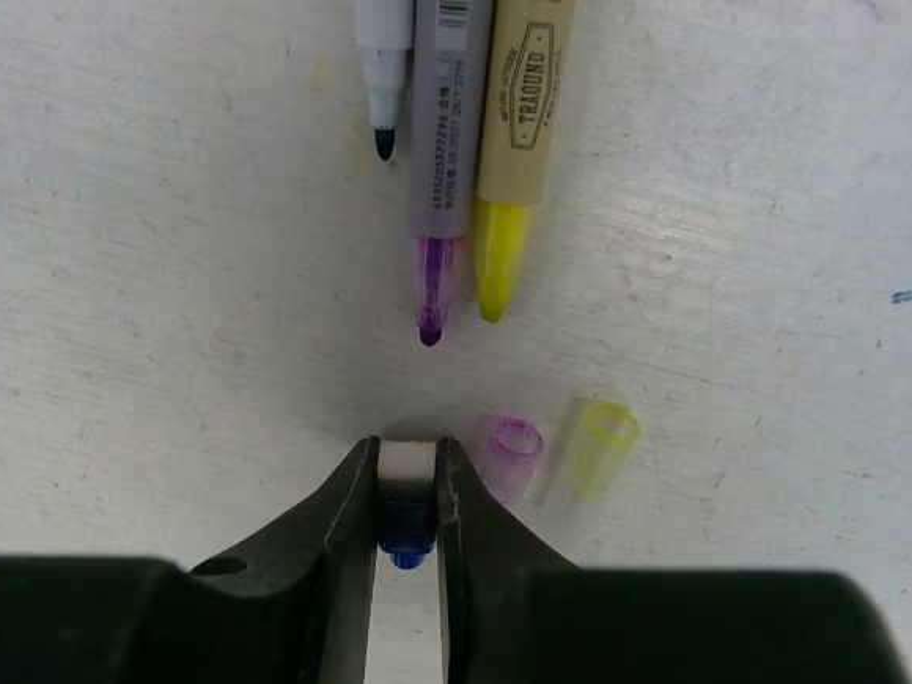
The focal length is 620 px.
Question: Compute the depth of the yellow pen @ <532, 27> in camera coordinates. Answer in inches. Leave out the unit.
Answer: 3.3

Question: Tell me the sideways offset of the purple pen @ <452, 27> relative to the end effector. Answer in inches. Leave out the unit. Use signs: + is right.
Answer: 0.3

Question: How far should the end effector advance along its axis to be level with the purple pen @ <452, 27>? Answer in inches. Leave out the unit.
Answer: 0.5

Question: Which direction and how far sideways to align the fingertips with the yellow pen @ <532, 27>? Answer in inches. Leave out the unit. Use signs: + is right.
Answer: 0.8

